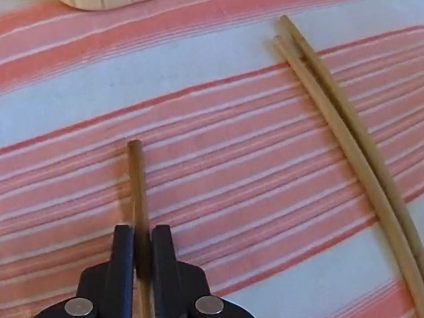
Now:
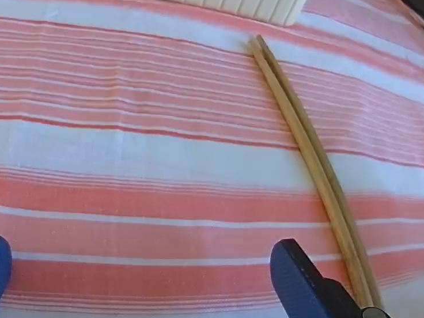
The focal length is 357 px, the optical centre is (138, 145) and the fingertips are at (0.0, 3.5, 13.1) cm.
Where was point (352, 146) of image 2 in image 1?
out of view
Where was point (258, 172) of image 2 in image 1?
[337, 289]
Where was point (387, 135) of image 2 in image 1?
out of view
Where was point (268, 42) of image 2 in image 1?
[298, 23]
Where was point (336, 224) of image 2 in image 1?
[419, 305]
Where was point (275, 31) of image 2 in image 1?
out of view
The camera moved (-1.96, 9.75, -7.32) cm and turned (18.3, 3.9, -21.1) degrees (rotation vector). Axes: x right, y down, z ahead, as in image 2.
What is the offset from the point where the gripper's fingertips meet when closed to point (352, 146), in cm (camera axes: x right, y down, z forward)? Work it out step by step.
In image 1: out of view, so can't triangulate
Depth by eye ≈ 19.1 cm
Right of the camera ≈ 13.2 cm
Down from the camera ≈ 0.0 cm
From the fingertips = (right, down, depth) - fingertips = (13.2, 0.0, 19.1) - (0.0, 3.5, 13.1) = (13.2, -3.5, 6.0) cm
Between the fingers? no
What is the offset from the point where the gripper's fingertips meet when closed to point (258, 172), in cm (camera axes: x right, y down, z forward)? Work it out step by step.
In image 1: (337, 289)
Lens distortion: too large to triangulate
Depth by eye ≈ 16.3 cm
Right of the camera ≈ 5.7 cm
Down from the camera ≈ 1.3 cm
From the fingertips = (right, down, depth) - fingertips = (5.7, 1.3, 16.3) - (0.0, 3.5, 13.1) = (5.7, -2.2, 3.2) cm
Between the fingers? no
